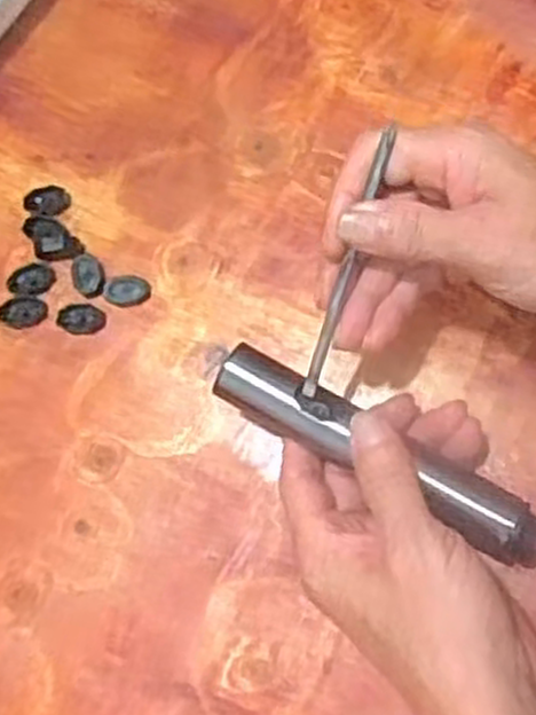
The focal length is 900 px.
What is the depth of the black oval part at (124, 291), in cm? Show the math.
Opposite edges: (103, 291), (151, 291)
Real span ~ 2.4 cm
Apparent span = 151 - 103 = 48 px
Depth = focal length * real span / apparent span = 900 * 2.4 / 48 = 45.0 cm
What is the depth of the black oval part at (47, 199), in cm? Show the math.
Opposite edges: (23, 199), (71, 203)
Real span ~ 2.5 cm
Apparent span = sqrt((71 - 23)**2 + (203 - 199)**2) = 48 px
Depth = focal length * real span / apparent span = 900 * 2.5 / 48 = 46.9 cm
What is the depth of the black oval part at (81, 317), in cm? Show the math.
Opposite edges: (56, 319), (106, 319)
Real span ~ 2.5 cm
Apparent span = 106 - 56 = 50 px
Depth = focal length * real span / apparent span = 900 * 2.5 / 50 = 45.0 cm
